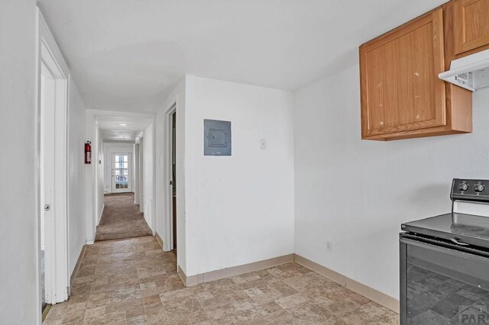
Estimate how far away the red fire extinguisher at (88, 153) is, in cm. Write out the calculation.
Edges: (88, 140), (88, 164)
True size ~ 37.1 cm
Size in the image = 164 - 140 = 24 px
Focal length ~ 260 px
Depth = focal length * true size / size in the image = 260 * 37.1 / 24 = 401.9 cm
